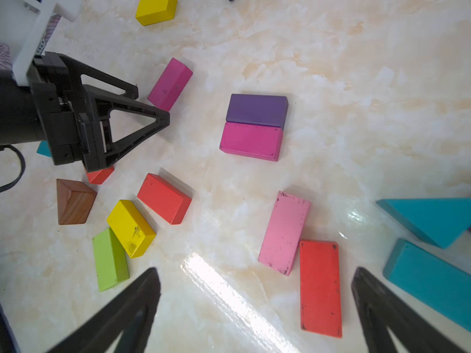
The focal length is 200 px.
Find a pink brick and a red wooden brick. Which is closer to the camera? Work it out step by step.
Pink brick: at (290, 212), depth ~ 17.0 cm
Red wooden brick: at (321, 311), depth ~ 14.9 cm
Comparison: 14.9 < 17.0
Closer to the camera: red wooden brick
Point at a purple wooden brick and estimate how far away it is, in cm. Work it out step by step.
Location: (254, 109)
Edge pixels: (255, 124), (259, 95)
Span in pixels = sqrt((259 - 255)**2 + (124 - 95)**2) = 29 px
Actual span ~ 2.9 cm
Depth = focal length * actual span / span in pixels = 200 * 2.9 / 29 = 20.0 cm
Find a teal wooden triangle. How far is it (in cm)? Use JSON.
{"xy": [437, 219], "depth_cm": 12.5}
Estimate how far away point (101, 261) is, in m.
0.231
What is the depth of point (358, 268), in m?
0.091
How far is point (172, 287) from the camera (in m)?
0.210
